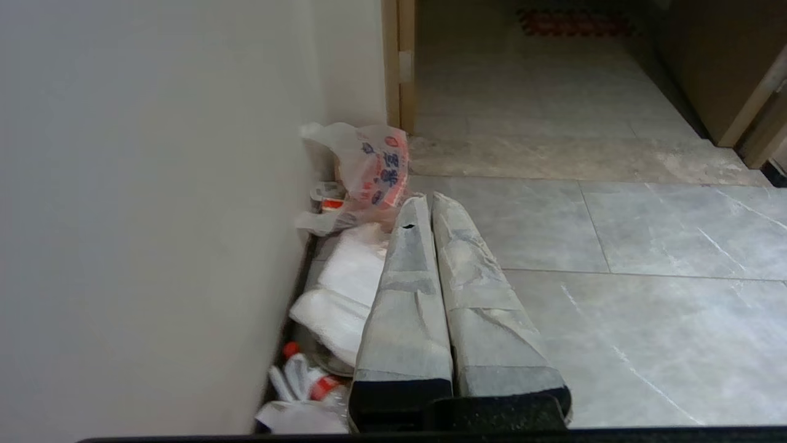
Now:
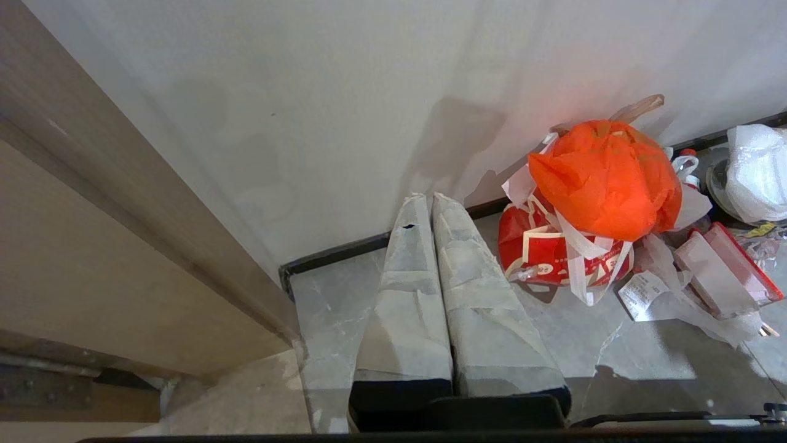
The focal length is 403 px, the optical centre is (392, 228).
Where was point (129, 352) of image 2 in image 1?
out of view
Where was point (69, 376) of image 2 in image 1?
out of view
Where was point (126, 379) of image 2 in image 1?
out of view
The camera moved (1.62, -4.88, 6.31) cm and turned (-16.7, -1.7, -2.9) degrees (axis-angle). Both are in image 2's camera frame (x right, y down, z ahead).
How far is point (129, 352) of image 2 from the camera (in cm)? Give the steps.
Match in image 1: out of view, so can't triangulate
Depth by eye ≈ 55.3 cm
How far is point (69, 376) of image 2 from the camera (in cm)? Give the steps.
Match in image 1: out of view, so can't triangulate
Depth by eye ≈ 54.6 cm
